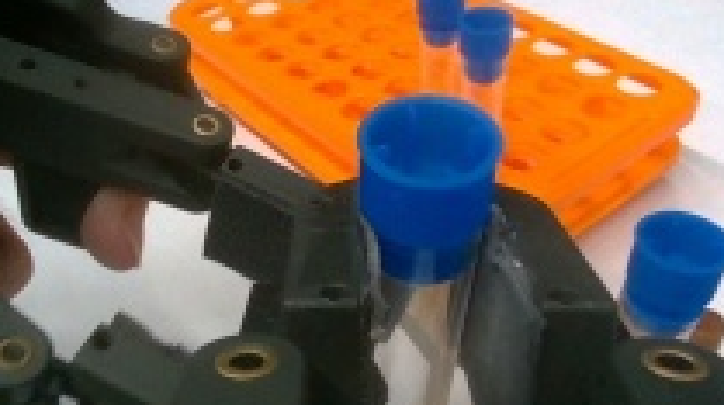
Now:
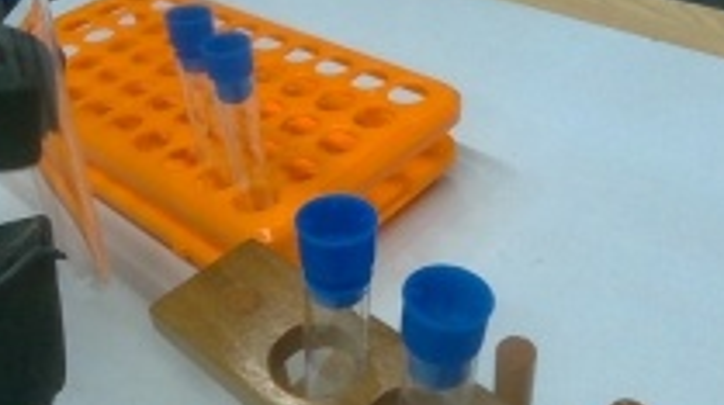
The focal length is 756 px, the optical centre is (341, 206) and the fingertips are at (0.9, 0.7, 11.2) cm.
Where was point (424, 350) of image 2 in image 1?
out of view
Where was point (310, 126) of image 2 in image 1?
[528, 110]
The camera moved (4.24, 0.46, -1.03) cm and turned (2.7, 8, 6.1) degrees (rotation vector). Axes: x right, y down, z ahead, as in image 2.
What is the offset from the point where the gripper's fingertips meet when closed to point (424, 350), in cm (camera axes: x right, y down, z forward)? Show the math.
Match in image 1: out of view, so can't triangulate
Depth by eye ≈ 13.3 cm
Right of the camera = (x - centre x) · depth / focal length = (424 - 341) · 13.3 / 756 = 1.5 cm
Down from the camera = (y - centre y) · depth / focal length = (350 - 206) · 13.3 / 756 = 2.5 cm
From the fingertips = (right, down, depth) - fingertips = (1.5, 2.5, 13.3) - (0.9, 0.7, 11.2) = (0.6, 1.8, 2.1) cm
Would the fingertips close on that exact spot? no
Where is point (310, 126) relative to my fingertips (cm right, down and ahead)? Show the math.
Match in image 1: (528, 110)
Lens distortion: small
Without the rotation = (528, 110) rotated by (-2.7, -8, -6.1) degrees = (410, 135)
Disparity in x = 410 - 310 = 100 px
Pixels from centre = 410 - 341 = 69 px
Depth = (focal length · move right - pixels from centre · move ahead) / disparity = (756 · 4.24 - 69 · (-1.03)) / 100 = (3205.44 - (-71.07)) / 100 = 3276.51 / 100 = 32.8 cm
Right of the camera = (x - centre x) · depth / focal length = (310 - 341) · 32.8 / 756 = -1.3 cm
Down from the camera = (y - centre y) · depth / focal length = (126 - 206) · 32.8 / 756 = -3.5 cm
From the fingertips = (right, down, depth) - fingertips = (-1.3, -3.5, 32.8) - (0.9, 0.7, 11.2) = (-2.2, -4.2, 21.6) cm
Would the fingertips close on that exact spot? no
